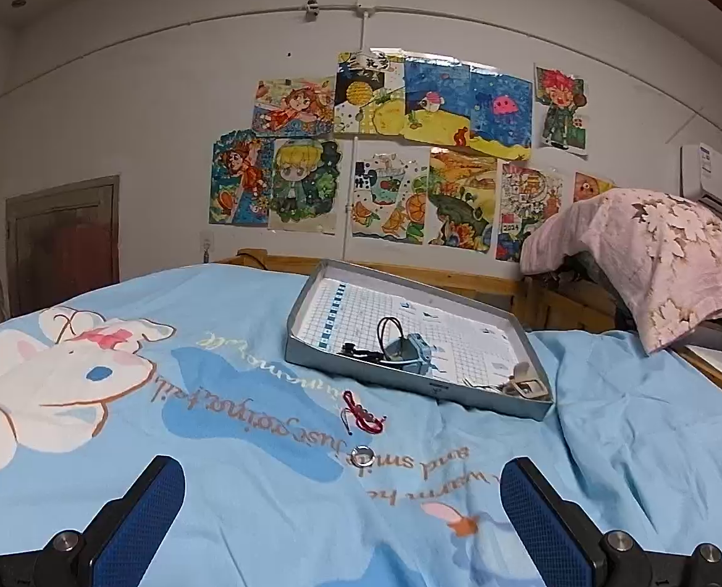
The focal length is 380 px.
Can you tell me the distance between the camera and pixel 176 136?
135.5 centimetres

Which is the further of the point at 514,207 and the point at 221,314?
the point at 514,207

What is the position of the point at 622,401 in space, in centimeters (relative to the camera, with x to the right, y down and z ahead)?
(35.3, 12.8, 40.6)

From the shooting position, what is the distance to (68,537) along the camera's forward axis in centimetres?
5.1

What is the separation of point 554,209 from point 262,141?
1147 mm

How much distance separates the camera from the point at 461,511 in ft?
0.747

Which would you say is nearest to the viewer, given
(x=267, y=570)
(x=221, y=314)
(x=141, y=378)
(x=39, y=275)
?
(x=267, y=570)

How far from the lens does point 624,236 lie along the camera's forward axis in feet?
2.339

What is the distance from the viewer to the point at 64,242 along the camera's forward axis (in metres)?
1.460

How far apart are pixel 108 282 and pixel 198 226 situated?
55.1 centimetres

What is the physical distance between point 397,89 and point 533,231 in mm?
736

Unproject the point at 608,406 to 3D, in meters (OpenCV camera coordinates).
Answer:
(0.322, 0.132, 0.401)

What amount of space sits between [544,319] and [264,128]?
1255 millimetres

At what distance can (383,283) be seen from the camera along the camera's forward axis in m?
0.650

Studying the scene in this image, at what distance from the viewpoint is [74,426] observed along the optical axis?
0.663 feet

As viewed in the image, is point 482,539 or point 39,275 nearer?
point 482,539

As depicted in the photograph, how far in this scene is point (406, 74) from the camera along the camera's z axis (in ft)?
4.190

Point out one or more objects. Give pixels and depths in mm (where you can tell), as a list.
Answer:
- silver ring (363,455)
- red bracelet (363,413)
- pink flowered cloth (652,256): 623 mm
- pale clip (525,387): 460 mm
- grey tray (414,380): 425 mm
